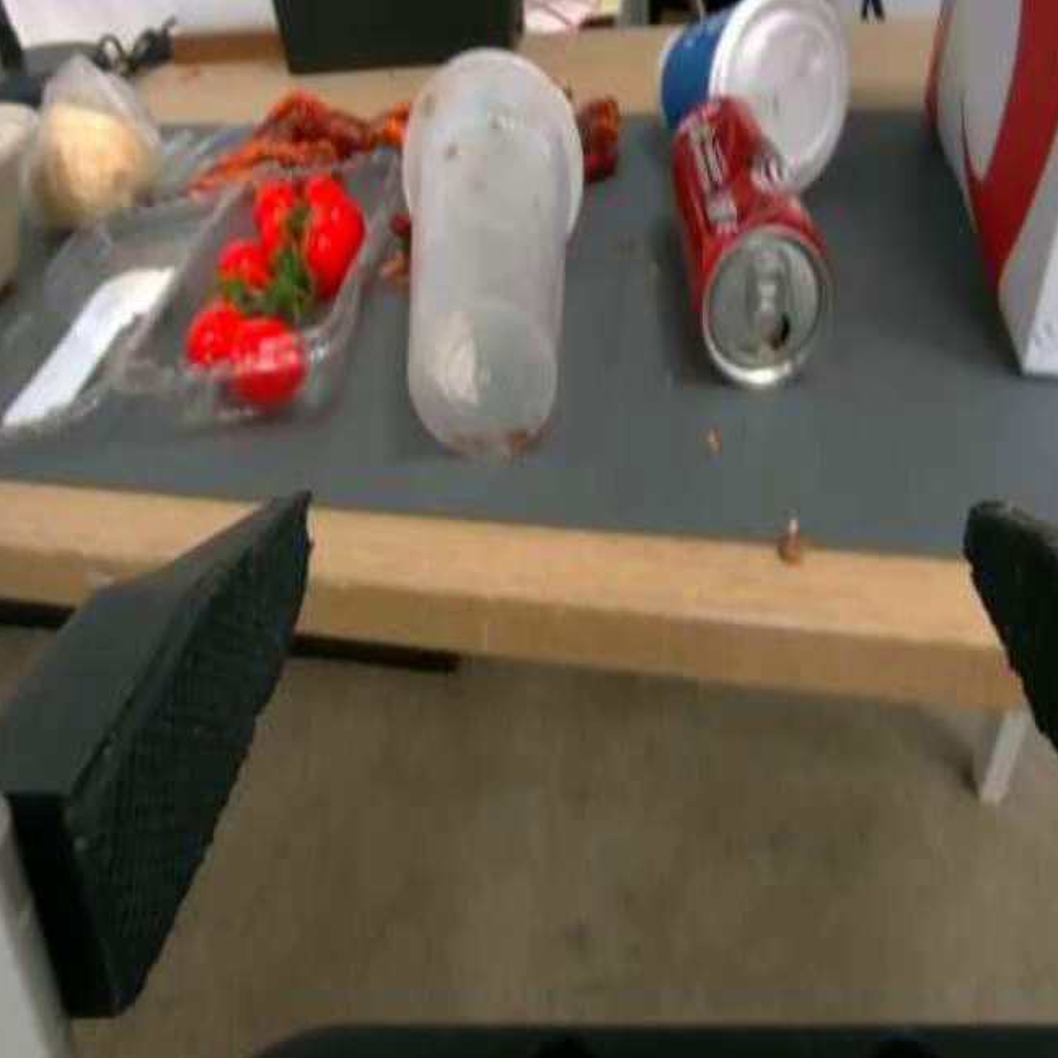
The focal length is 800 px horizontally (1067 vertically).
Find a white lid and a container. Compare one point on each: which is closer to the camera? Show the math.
White lid: pixel (780, 59), depth ≈ 44.1 cm
Container: pixel (493, 152), depth ≈ 34.1 cm
Depths: 34.1 < 44.1
Closer: container
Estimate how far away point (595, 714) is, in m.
1.226
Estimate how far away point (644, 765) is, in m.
1.165
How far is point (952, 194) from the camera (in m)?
0.466
